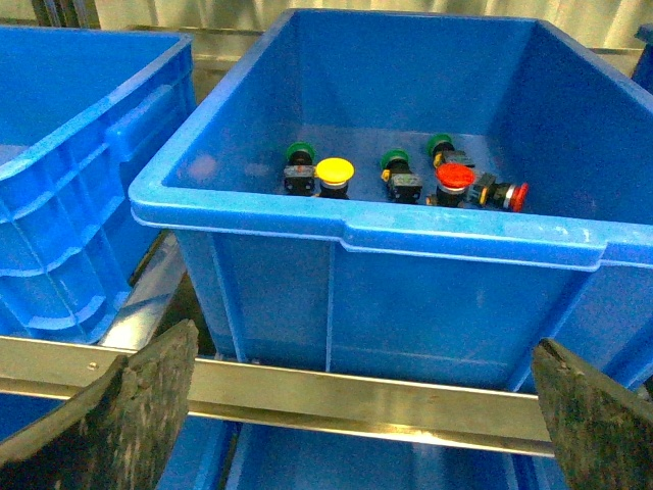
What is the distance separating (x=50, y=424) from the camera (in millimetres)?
64

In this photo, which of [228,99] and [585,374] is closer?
[585,374]

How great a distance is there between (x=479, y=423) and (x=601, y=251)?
0.16m

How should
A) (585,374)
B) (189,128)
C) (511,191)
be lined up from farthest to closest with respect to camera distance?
(511,191) → (189,128) → (585,374)

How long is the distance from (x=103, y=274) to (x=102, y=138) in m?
0.11

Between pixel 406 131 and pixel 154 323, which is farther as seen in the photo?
pixel 406 131

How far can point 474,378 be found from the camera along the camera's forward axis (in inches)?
11.33

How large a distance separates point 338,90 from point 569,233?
1.632 ft

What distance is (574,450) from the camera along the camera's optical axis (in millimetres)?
85

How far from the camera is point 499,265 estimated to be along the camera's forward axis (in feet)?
0.68

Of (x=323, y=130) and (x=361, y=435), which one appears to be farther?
(x=323, y=130)

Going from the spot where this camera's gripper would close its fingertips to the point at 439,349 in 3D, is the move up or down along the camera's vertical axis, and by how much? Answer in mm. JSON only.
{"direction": "down", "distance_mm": 45}

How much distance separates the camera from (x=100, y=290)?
322 mm

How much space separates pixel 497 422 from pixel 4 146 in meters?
0.70

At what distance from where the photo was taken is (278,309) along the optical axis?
0.26m

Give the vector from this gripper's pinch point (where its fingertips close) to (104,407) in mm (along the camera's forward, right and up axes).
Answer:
(-31, -48, -7)

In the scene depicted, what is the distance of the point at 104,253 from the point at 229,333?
12.9cm

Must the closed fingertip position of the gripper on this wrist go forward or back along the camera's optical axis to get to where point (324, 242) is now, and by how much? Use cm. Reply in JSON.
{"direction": "forward", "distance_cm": 10.8}

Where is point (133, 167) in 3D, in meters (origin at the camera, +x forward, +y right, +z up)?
(0.348, -0.166, 0.070)

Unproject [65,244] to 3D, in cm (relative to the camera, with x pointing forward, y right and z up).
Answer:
(28.5, -18.4, 0.4)

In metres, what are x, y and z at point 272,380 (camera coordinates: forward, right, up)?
(0.285, -0.038, -0.091)

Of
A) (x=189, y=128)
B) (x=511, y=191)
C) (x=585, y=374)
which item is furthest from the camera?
(x=511, y=191)

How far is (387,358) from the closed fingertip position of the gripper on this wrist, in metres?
0.19

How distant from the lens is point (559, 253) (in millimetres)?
182

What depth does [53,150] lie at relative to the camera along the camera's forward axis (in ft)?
0.86

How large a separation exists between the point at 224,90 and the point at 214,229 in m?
0.16

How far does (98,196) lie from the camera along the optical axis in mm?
314
